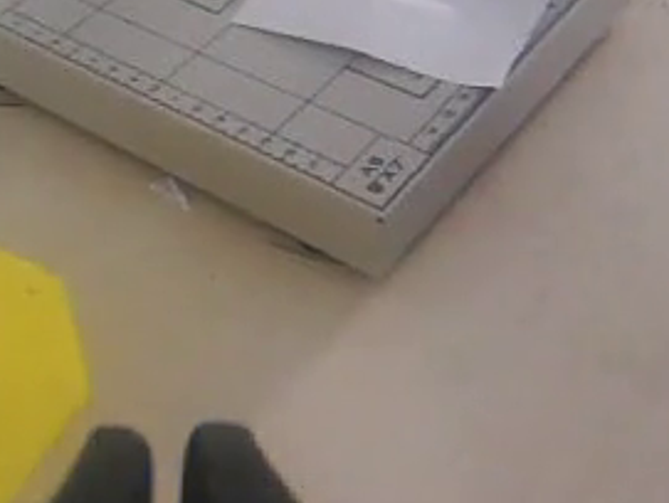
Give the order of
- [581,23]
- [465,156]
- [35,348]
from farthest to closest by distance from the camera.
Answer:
[581,23], [465,156], [35,348]

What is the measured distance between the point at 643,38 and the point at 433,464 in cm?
21.8

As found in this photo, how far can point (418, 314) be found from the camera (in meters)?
0.412

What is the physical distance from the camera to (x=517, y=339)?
404 mm

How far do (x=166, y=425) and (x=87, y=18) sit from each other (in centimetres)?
17.6

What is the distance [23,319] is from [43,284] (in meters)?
0.013

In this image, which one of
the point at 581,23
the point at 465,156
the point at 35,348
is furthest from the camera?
the point at 581,23

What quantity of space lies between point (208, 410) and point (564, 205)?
148mm

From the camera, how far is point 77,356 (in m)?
0.379

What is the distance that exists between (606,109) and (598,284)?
0.087 m

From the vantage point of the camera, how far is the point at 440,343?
0.404m

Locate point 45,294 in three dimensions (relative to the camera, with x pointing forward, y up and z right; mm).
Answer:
(351, -13, -85)

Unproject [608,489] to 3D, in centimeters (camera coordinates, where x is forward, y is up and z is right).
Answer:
(36.6, -6.9, 7.8)

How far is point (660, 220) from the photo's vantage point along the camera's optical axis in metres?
0.437

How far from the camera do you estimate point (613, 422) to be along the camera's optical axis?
382 mm

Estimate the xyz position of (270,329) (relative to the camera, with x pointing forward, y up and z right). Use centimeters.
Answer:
(41.0, -2.6, -2.2)

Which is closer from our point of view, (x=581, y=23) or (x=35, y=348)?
(x=35, y=348)

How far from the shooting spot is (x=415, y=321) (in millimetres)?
410

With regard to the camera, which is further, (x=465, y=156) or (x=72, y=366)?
(x=465, y=156)

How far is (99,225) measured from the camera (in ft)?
1.461

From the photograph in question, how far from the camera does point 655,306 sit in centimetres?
41.1

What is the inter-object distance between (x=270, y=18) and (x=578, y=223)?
13.7cm
